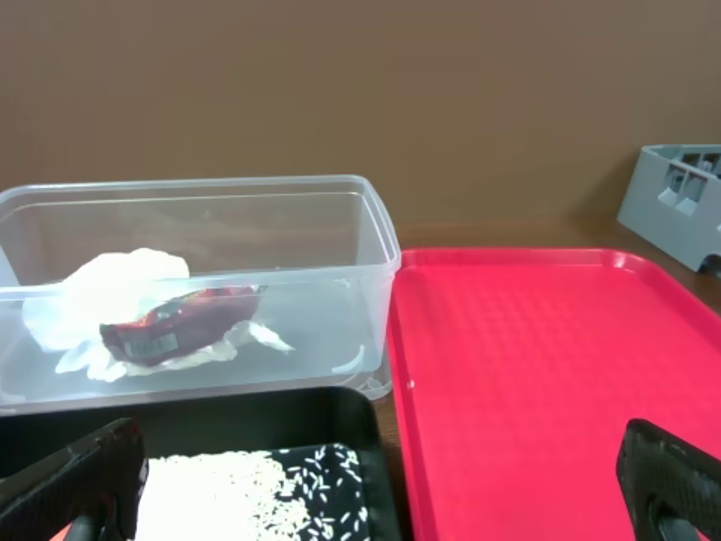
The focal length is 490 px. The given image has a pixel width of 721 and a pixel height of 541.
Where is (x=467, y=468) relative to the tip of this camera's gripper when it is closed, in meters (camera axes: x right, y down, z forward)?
(0.063, 0.089, 0.203)

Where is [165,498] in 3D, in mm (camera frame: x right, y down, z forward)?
(-110, 129, 280)

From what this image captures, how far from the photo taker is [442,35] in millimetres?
538

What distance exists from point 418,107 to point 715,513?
0.557 m

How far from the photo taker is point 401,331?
0.423 meters

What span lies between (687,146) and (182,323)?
65.6cm

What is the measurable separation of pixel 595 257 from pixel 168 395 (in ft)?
1.478

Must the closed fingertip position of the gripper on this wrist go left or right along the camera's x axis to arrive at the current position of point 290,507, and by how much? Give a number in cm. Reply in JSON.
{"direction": "left", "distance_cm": 4.3}

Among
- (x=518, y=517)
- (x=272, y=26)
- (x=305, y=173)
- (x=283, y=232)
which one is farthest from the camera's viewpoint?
(x=305, y=173)

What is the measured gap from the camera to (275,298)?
314 mm

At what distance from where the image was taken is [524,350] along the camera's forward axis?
40.0cm

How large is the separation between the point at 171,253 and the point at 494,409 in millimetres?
333

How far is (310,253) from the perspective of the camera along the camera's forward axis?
0.498 m

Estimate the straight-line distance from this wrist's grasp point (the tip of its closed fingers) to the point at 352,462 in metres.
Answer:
0.226

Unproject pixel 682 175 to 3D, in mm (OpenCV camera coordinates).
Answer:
(380, -113, 550)

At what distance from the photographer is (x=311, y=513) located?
27.2cm

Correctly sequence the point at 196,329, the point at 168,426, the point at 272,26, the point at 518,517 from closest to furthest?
the point at 518,517, the point at 168,426, the point at 196,329, the point at 272,26

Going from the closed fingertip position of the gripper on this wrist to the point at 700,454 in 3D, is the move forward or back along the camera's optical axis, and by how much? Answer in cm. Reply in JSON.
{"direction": "back", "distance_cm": 2.3}

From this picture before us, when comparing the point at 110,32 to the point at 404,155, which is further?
the point at 404,155

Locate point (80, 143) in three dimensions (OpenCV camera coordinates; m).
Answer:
(-0.311, -0.141, 0.556)

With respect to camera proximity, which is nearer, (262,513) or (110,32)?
(262,513)

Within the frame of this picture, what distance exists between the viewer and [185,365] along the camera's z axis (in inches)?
13.47

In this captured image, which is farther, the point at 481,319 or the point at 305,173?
the point at 305,173

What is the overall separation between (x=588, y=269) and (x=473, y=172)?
189 mm

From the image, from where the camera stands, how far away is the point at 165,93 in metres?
0.540

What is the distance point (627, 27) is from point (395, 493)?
575 mm

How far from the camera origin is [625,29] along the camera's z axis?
0.552m
